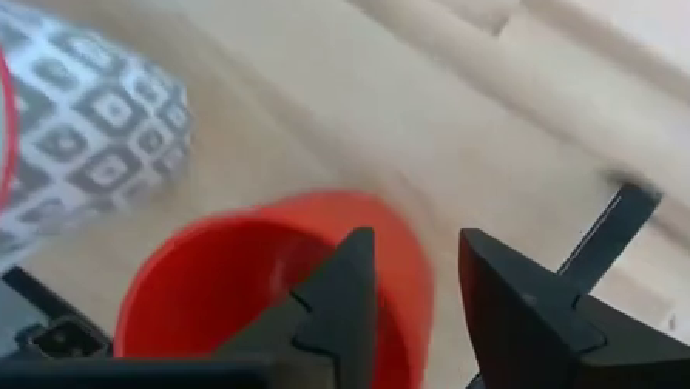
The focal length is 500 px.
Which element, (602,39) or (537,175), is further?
(602,39)

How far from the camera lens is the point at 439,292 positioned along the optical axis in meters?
0.216

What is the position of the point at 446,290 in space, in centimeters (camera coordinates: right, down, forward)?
(4.4, 4.1, 21.5)

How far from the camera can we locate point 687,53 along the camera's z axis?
303 millimetres

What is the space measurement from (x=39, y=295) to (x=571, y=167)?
44.0cm

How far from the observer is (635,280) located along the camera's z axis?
327mm

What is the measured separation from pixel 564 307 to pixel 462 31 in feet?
0.996

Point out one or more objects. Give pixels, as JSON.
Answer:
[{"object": "red mug", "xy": [246, 312]}]

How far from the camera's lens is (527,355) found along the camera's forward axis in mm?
73

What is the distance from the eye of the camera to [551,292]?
2.93 inches

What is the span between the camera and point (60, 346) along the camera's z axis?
0.402 metres

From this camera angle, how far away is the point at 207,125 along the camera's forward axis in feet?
0.776

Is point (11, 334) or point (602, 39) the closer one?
point (602, 39)

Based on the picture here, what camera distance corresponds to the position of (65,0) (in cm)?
24.8

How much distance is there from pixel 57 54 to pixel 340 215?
100mm

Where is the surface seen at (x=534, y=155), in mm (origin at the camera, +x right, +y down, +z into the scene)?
(78, -16, 200)

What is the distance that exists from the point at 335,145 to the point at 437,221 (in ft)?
0.181

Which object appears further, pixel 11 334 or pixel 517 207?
pixel 11 334
